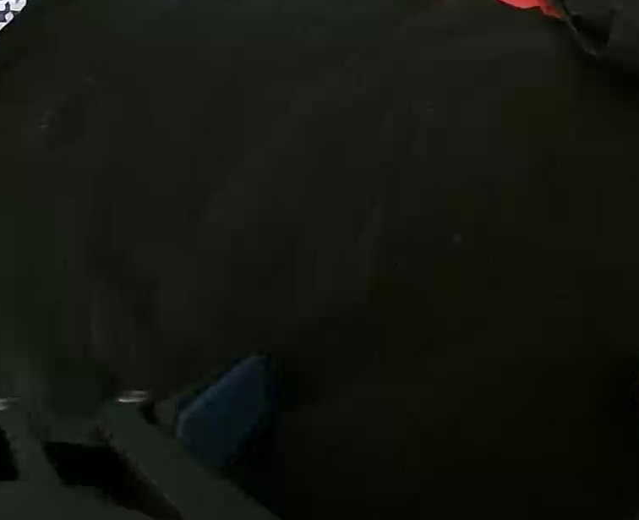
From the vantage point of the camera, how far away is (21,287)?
0.603 feet

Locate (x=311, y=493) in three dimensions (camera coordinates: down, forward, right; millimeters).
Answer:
(52, 135, -3)

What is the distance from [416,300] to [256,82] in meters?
0.11

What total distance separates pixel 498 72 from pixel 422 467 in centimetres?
14.5

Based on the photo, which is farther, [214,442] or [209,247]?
[209,247]

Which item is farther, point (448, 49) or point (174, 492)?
point (448, 49)

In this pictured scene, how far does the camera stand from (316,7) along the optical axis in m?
0.26

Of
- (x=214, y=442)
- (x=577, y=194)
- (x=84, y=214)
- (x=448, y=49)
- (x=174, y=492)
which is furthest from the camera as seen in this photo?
(x=448, y=49)

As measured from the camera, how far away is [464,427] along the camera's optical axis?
13.9 centimetres

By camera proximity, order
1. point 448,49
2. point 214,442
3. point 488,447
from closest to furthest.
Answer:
point 214,442
point 488,447
point 448,49

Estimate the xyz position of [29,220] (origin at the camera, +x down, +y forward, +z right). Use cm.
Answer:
(-1.2, 20.1, -10.1)

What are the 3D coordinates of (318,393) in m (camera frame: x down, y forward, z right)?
(0.032, 0.150, -0.001)

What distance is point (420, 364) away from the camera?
0.15 metres

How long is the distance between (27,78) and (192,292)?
15.6 centimetres

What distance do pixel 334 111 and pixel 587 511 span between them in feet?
0.49

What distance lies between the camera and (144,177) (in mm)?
205

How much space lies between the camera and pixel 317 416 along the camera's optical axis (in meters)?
0.15

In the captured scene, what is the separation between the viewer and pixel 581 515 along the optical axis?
0.397 ft

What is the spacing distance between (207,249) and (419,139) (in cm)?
7.5

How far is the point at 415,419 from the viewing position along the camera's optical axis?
0.14 m

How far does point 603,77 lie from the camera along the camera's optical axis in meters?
0.20

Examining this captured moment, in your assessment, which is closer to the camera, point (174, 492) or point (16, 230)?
point (174, 492)

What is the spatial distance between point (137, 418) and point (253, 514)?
0.100 feet
